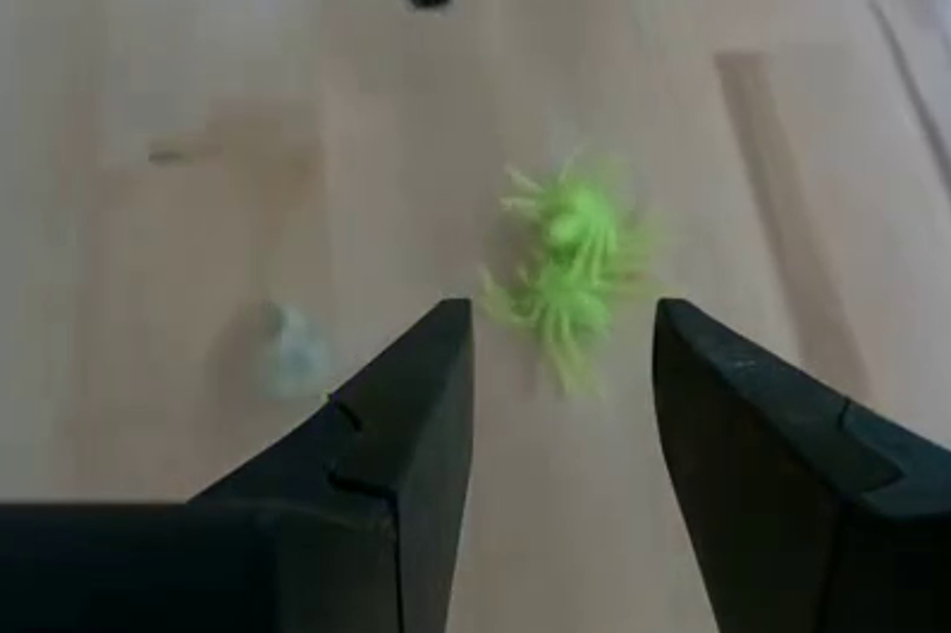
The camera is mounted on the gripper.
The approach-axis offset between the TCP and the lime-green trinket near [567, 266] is 3.9 centimeters.
